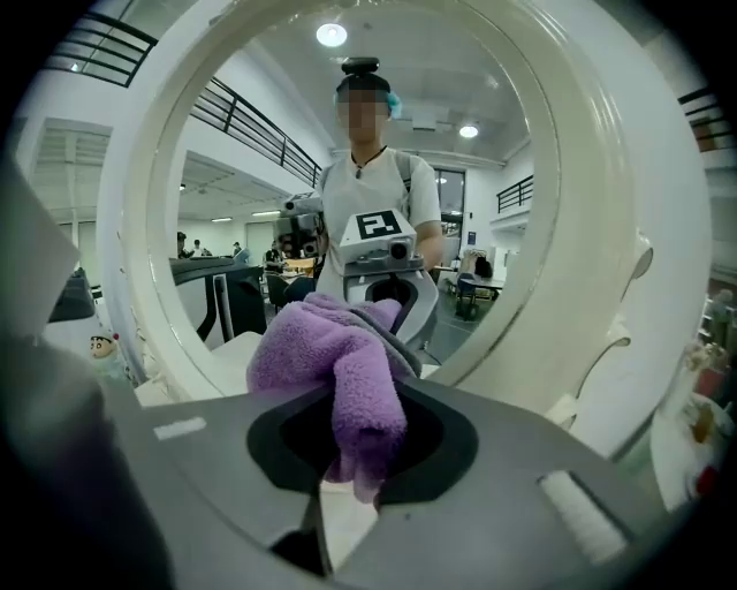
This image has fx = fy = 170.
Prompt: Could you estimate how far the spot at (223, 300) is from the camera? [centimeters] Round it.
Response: approx. 70 cm

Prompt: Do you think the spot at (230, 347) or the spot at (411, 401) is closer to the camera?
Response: the spot at (411, 401)

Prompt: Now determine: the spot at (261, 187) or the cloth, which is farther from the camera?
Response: the spot at (261, 187)

